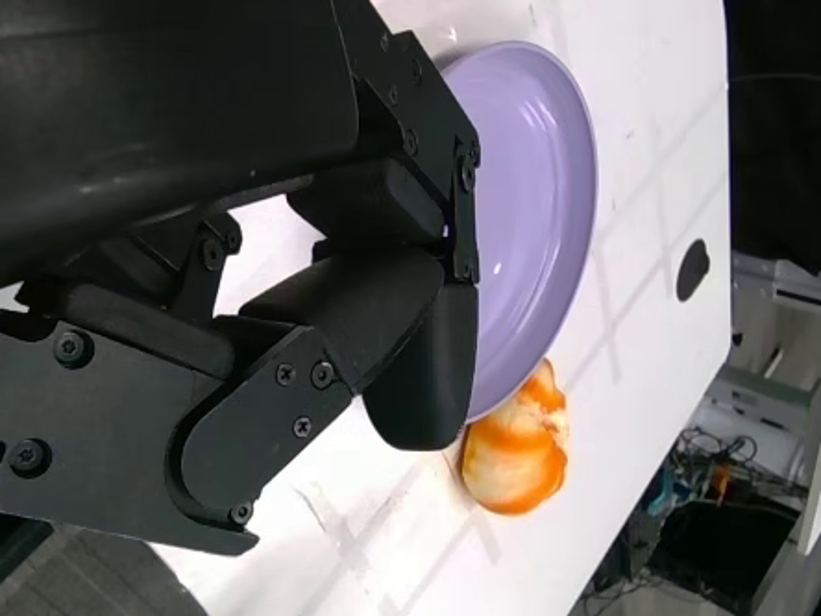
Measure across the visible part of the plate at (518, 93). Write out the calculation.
Physical span ≈ 19.8 cm
Edges: (515, 44), (537, 363)
Span in the image = sqrt((537 - 515)^2 + (363 - 44)^2) = 320 px
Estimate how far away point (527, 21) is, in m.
0.409
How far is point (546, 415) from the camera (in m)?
0.506
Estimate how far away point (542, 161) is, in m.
0.451
